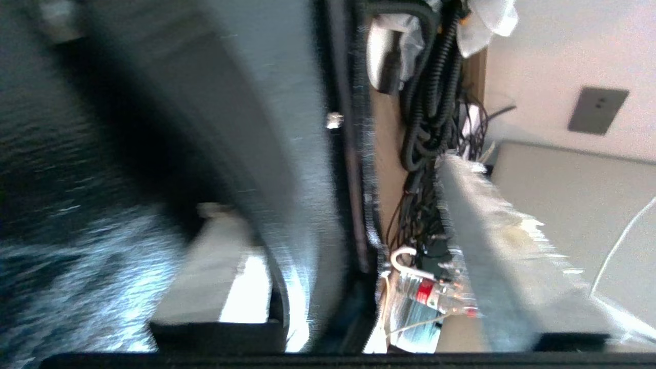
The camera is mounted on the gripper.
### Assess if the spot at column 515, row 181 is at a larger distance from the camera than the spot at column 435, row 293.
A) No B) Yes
B

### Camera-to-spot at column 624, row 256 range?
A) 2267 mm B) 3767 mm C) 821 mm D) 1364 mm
C

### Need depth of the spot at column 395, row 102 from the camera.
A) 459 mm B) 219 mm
A

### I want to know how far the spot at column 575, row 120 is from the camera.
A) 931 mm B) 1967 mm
A

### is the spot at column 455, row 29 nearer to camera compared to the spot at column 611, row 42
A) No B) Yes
B

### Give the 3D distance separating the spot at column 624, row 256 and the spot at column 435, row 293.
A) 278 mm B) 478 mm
B

